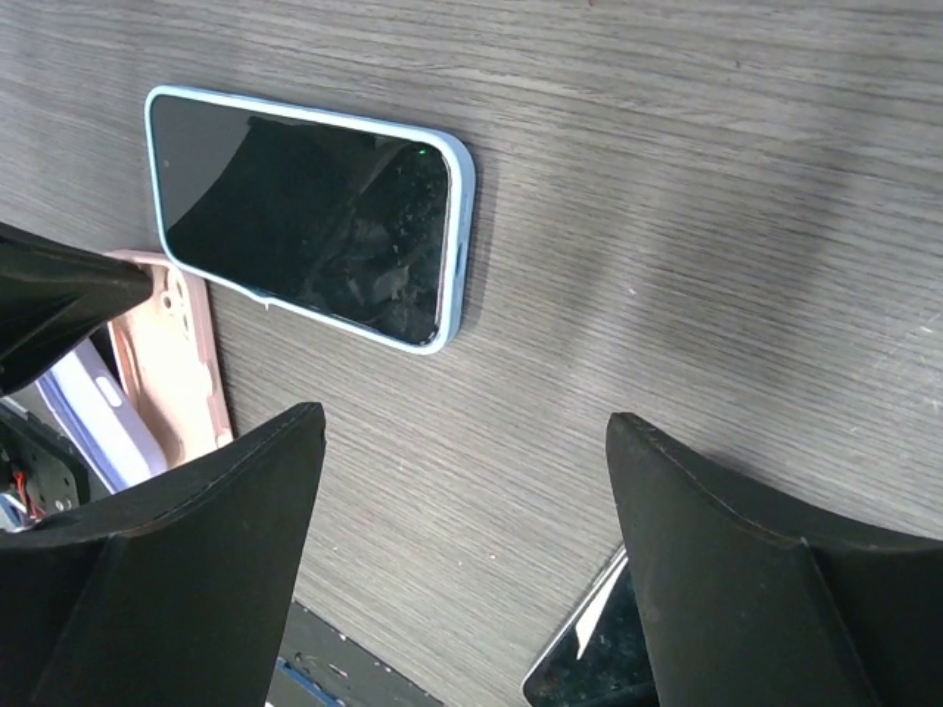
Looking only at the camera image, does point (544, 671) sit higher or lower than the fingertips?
lower

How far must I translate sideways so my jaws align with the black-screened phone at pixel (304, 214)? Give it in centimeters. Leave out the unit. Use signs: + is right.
-6.0

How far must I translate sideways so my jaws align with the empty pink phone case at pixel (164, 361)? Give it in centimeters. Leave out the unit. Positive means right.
-16.2

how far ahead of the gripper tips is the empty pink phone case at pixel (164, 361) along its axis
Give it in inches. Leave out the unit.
4.3

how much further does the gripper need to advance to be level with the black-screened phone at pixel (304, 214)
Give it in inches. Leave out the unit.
3.6

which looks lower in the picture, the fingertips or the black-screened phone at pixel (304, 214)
the fingertips

